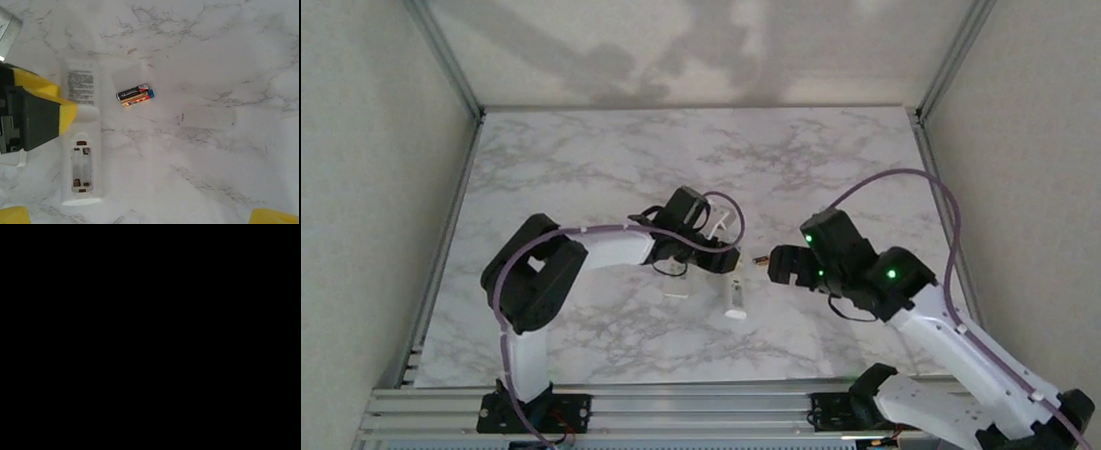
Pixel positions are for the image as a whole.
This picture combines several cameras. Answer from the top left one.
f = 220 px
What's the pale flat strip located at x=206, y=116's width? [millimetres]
roughly 26 mm

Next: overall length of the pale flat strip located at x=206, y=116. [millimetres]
roughly 64 mm

